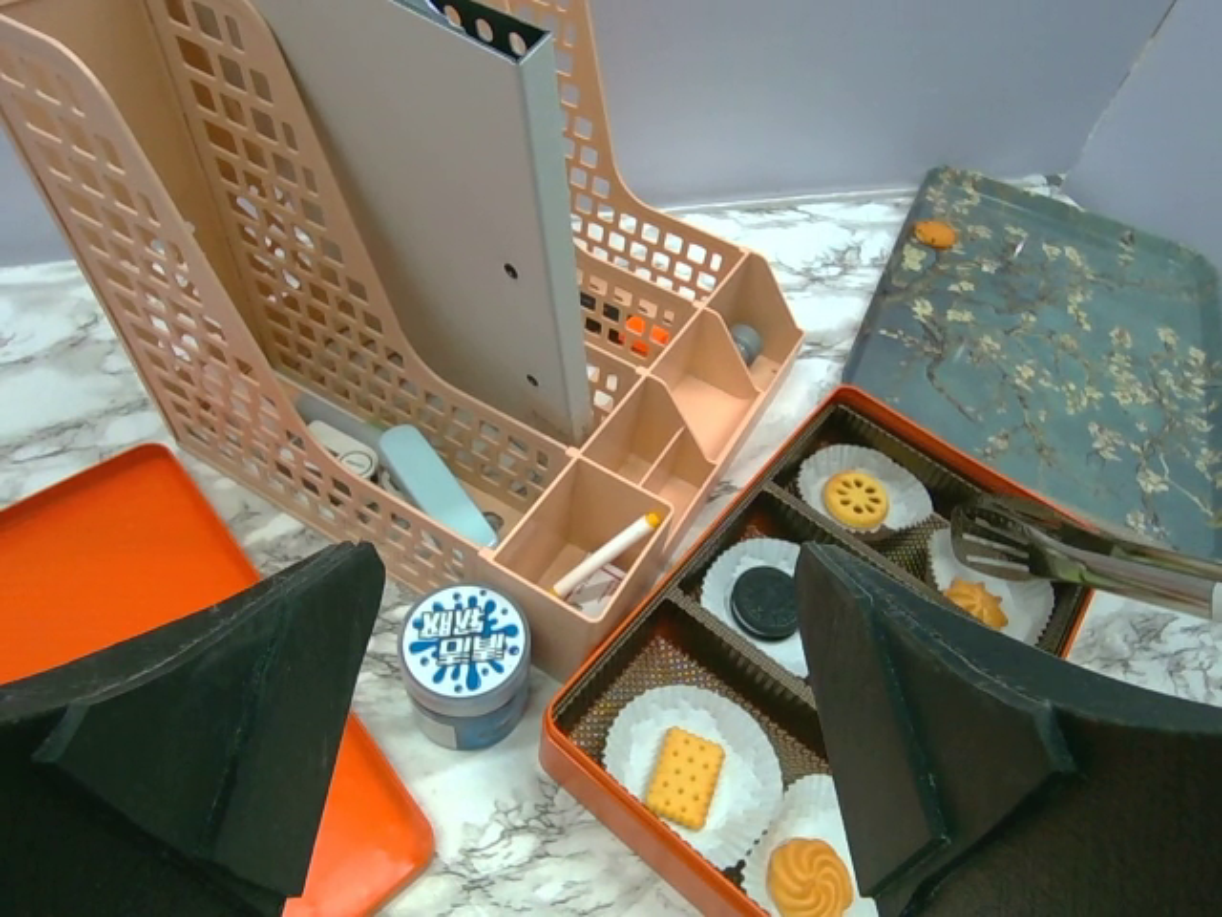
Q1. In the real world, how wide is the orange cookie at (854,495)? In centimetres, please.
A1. Approx. 4.5cm.

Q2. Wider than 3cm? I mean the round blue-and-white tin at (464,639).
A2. Yes.

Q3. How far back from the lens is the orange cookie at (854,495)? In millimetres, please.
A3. Approx. 517mm.

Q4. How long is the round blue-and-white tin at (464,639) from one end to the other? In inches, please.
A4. Approx. 3.4in.

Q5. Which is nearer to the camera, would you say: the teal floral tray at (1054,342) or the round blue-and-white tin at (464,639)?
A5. The round blue-and-white tin.

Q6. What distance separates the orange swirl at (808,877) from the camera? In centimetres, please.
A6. Approx. 36.3cm.

